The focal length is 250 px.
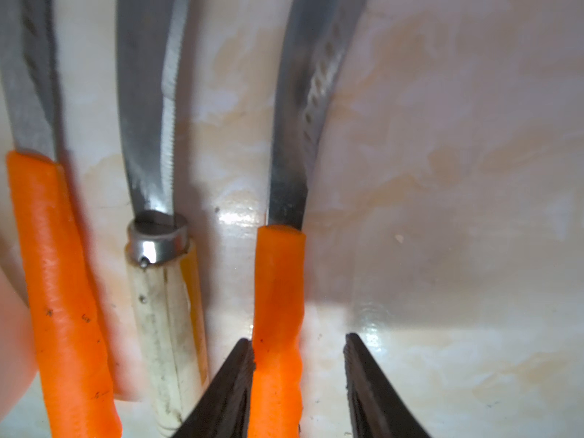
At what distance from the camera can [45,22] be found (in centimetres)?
6.8

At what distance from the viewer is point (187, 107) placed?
0.07 metres

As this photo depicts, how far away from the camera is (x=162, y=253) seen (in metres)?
0.08

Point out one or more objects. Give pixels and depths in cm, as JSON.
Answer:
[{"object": "orange-handled sickle", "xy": [279, 289], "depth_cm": 8.3}]

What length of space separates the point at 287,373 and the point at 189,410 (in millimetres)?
50

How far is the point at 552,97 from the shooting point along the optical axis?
0.198ft

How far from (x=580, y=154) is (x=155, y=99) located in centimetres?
12.0

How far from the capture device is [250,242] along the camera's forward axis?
9.3cm

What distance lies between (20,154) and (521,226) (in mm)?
164

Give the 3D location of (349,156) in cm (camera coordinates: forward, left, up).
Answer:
(7.4, -1.8, 1.8)

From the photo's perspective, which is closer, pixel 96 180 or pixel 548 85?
pixel 548 85

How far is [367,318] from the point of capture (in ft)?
0.33

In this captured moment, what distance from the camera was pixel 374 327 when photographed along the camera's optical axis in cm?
10.3

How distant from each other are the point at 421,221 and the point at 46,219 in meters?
0.13

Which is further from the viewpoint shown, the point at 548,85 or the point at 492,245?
the point at 492,245

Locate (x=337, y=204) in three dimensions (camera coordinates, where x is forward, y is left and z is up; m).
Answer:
(0.081, -0.015, 0.005)

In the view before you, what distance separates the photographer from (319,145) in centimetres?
7.4

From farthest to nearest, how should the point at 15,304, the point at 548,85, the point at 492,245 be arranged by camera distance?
the point at 15,304 → the point at 492,245 → the point at 548,85
